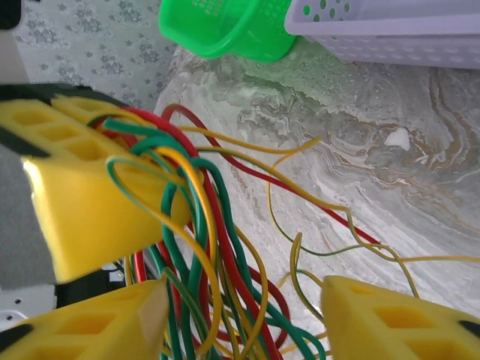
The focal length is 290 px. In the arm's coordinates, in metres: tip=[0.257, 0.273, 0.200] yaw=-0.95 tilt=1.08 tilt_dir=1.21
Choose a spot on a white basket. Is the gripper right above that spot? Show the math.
White basket: pixel (427, 33)
Where the gripper would land: (244, 291)
Offset right in the image ≈ 0.058 m
Offset up in the image ≈ 0.138 m
Image right, in the arm's axes = (cos(yaw), sin(yaw)) = (cos(-0.95), sin(-0.95)) = (0.582, -0.813)
Image up, in the arm's axes = (-sin(yaw), cos(yaw)) = (0.813, 0.582)
Move = offset right × image right + offset up × image up = 0.058 × (0.582, -0.813) + 0.138 × (0.813, 0.582) = (0.146, 0.033) m
Goal = tip + move = (0.257, 0.273) + (0.146, 0.033) = (0.403, 0.306) m
Distance to move = √(0.146² + 0.033²) = 0.150 m
Lined up (within 0.02 m)? 0.150 ≥ 0.02, so no
